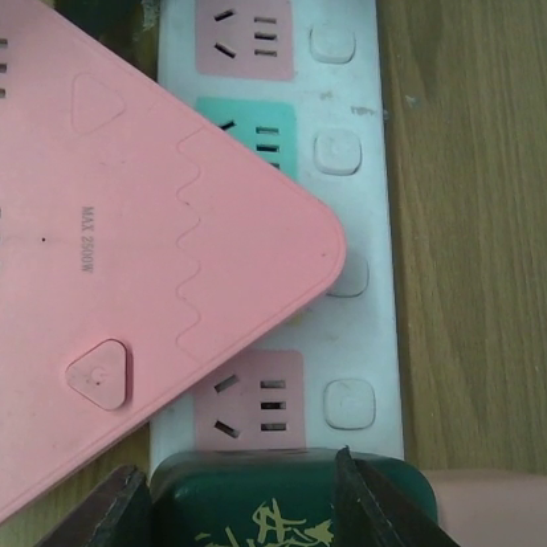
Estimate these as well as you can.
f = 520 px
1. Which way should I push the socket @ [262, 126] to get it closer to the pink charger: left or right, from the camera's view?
Left.
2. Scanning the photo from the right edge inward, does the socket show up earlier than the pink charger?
Yes.
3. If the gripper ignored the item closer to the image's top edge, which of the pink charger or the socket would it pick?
The pink charger.
